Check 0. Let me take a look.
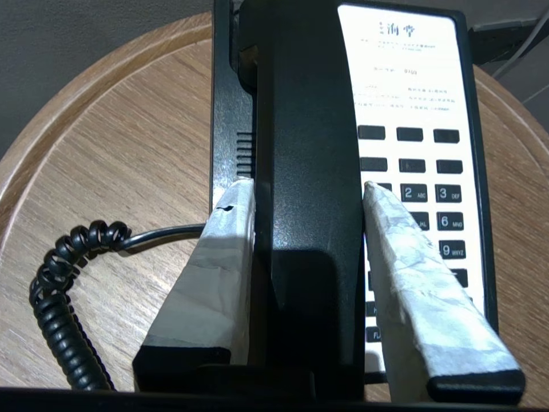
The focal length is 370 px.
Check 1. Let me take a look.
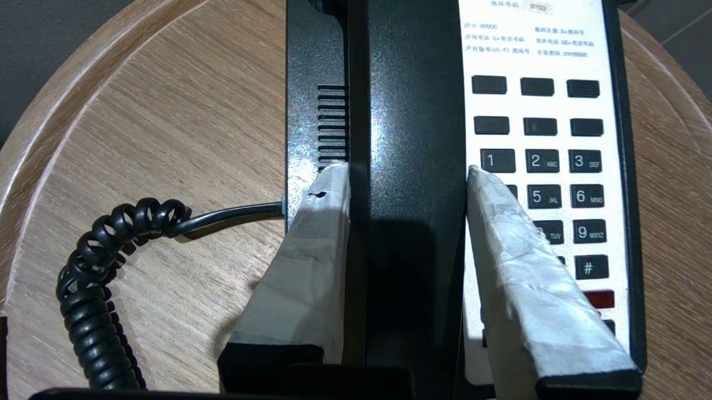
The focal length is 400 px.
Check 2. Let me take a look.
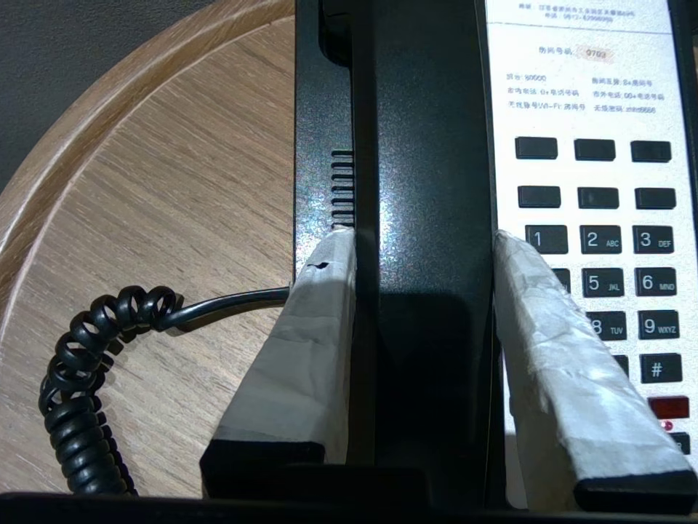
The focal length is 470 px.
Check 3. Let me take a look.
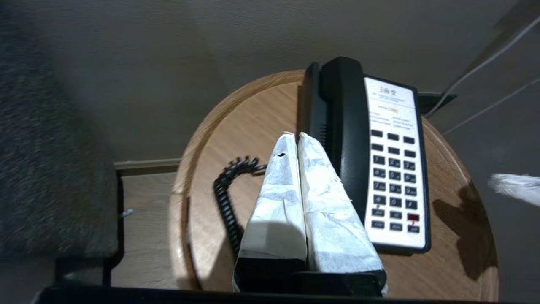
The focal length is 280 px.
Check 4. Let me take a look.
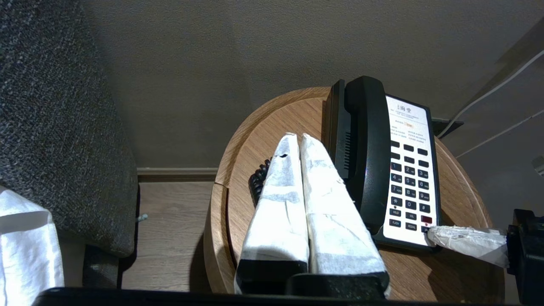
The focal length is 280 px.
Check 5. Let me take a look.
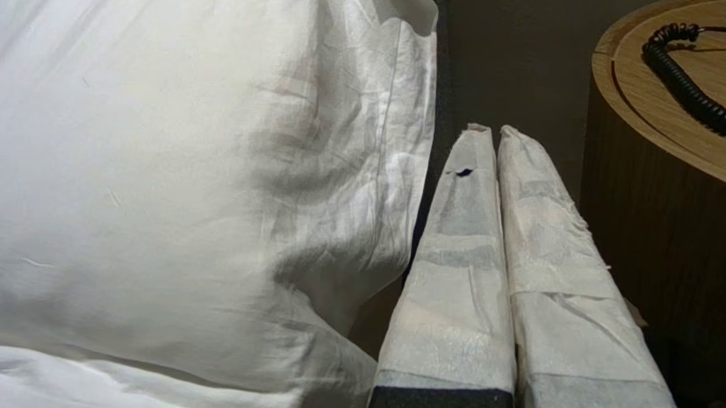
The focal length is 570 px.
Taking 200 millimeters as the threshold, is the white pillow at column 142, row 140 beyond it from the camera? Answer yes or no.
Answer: Yes
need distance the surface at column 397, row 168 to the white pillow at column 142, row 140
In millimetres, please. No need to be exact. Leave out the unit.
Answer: 166
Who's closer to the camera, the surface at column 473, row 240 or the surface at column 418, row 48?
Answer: surface at column 473, row 240
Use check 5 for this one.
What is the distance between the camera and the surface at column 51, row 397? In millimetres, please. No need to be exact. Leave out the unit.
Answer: 283
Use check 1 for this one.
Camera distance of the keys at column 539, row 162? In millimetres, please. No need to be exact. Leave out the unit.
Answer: 166
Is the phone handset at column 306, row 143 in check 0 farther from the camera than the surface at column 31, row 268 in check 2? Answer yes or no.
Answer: No
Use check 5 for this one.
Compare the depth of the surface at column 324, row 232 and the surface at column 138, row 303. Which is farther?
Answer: surface at column 324, row 232
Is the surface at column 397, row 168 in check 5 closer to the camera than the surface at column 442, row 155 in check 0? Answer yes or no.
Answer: No
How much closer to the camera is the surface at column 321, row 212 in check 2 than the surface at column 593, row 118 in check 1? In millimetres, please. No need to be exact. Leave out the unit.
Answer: 33
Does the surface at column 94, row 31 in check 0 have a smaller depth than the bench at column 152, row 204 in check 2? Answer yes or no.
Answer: No
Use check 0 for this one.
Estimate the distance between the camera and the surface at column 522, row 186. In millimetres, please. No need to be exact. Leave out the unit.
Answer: 268
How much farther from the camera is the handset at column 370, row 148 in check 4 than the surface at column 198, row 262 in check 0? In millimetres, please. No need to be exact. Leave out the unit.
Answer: 230
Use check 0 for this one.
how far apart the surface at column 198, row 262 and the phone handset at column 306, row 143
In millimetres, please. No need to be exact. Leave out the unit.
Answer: 51
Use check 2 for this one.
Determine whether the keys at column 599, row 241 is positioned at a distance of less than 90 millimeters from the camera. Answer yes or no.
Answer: No
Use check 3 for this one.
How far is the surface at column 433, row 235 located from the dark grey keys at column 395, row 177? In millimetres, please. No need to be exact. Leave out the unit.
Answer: 117
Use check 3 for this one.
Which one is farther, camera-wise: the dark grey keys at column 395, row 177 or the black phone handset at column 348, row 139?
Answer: dark grey keys
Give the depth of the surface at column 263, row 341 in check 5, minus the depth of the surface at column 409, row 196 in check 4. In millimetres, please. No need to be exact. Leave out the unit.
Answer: -69
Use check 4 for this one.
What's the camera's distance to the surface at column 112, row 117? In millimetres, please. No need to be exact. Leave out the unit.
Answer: 469
